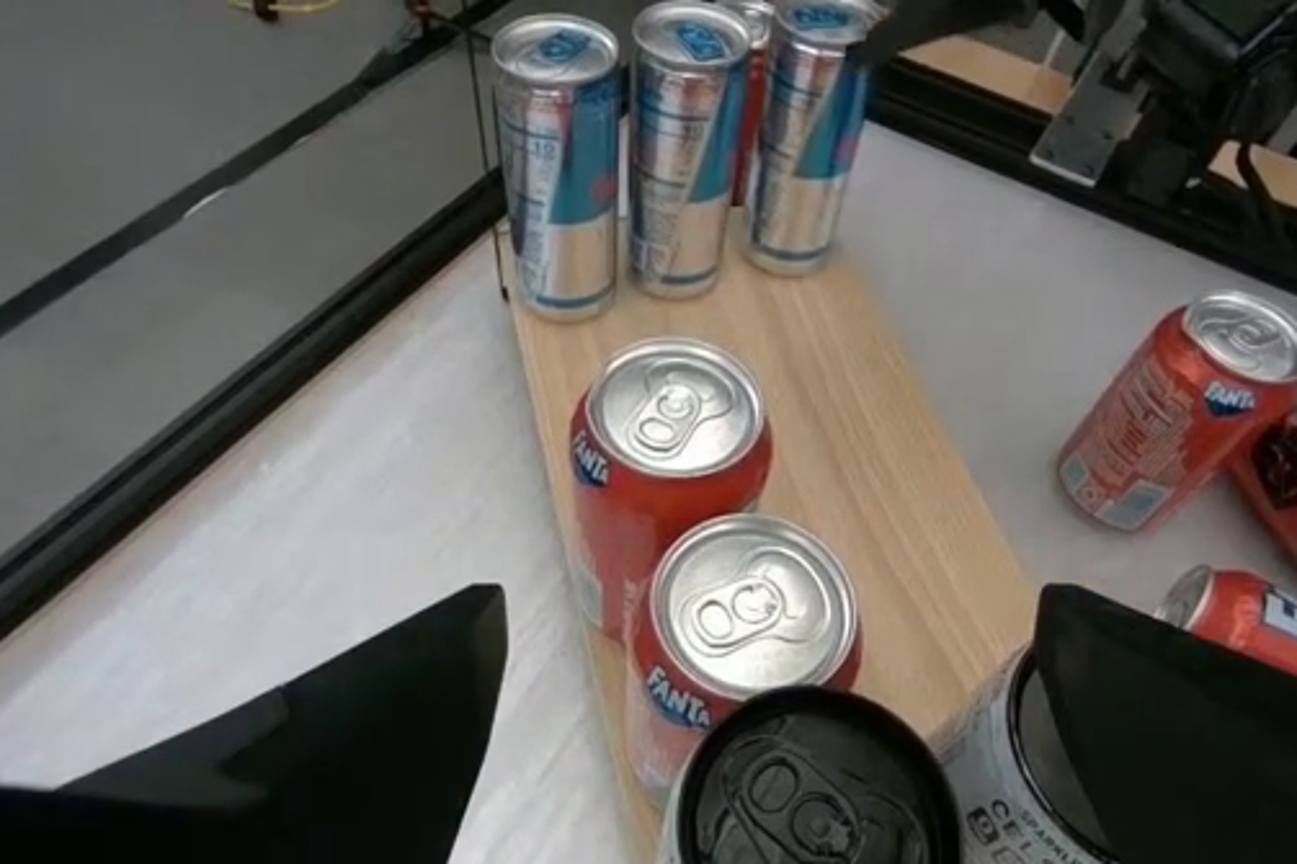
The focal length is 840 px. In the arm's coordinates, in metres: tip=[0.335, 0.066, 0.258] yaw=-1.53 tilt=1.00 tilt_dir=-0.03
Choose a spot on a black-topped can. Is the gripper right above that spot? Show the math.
Black-topped can: pixel (810, 839)
Where the gripper would land: (707, 770)
Gap right in the image ≈ 0.018 m
Gap up in the image ≈ -0.013 m
Image right, in the arm's axes = (cos(yaw), sin(yaw)) = (cos(-1.53), sin(-1.53)) = (0.041, -0.999)
Image up, in the arm's axes = (-sin(yaw), cos(yaw)) = (0.999, 0.041)
Move = gap right * image right + gap up * image up = 0.018 * (0.041, -0.999) + (-0.013) * (0.999, 0.041) = (-0.012, -0.019) m
Target = tip + move = (0.335, 0.066) + (-0.012, -0.019) = (0.323, 0.047) m
Length of the move = sqrt((-0.012)^2 + (-0.019)^2) = 0.022 m
Lined up (within 0.02 m)? 0.022 >= 0.02, so no
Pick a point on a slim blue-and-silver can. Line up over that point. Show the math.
Slim blue-and-silver can: pixel (558, 88)
Where the gripper would land: (707, 770)
Gap right in the image ≈ -0.055 m
Gap up in the image ≈ 0.270 m
Image right, in the arm's axes = (cos(yaw), sin(yaw)) = (cos(-1.53), sin(-1.53)) = (0.041, -0.999)
Image up, in the arm's axes = (-sin(yaw), cos(yaw)) = (0.999, 0.041)
Move = gap right * image right + gap up * image up = -0.055 * (0.041, -0.999) + 0.270 * (0.999, 0.041) = (0.267, 0.066) m
Target = tip + move = (0.335, 0.066) + (0.267, 0.066) = (0.602, 0.132) m
Length of the move = sqrt(0.267^2 + 0.066^2) = 0.275 m
Lined up already (within 0.02 m)? 0.275 >= 0.02, so no
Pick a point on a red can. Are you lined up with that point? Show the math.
Red can: pixel (1205, 388)
Where the gripper would land: (707, 770)
Gap right in the image ≈ 0.228 m
Gap up in the image ≈ 0.194 m
Image right, in the arm's axes = (cos(yaw), sin(yaw)) = (cos(-1.53), sin(-1.53)) = (0.041, -0.999)
Image up, in the arm's axes = (-sin(yaw), cos(yaw)) = (0.999, 0.041)
Move = gap right * image right + gap up * image up = 0.228 * (0.041, -0.999) + 0.194 * (0.999, 0.041) = (0.203, -0.220) m
Target = tip + move = (0.335, 0.066) + (0.203, -0.220) = (0.538, -0.154) m
Length of the move = sqrt(0.203^2 + (-0.220)^2) = 0.299 m
Lined up (within 0.02 m)? 0.299 >= 0.02, so no
